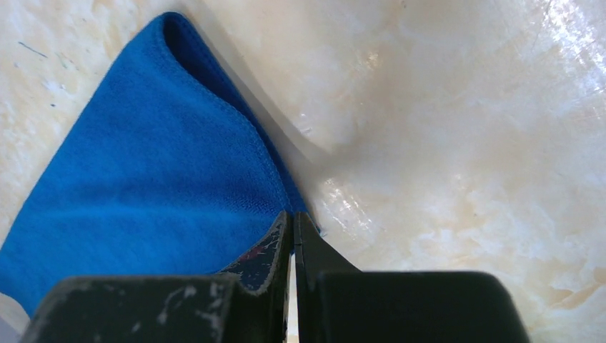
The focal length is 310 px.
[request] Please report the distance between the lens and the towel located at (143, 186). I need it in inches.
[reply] 8.9 in or so.
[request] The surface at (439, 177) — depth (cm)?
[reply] Roughly 14.2 cm from the viewpoint.
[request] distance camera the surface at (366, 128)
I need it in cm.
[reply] It's 14.4 cm away.
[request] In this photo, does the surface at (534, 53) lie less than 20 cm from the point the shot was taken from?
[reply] Yes
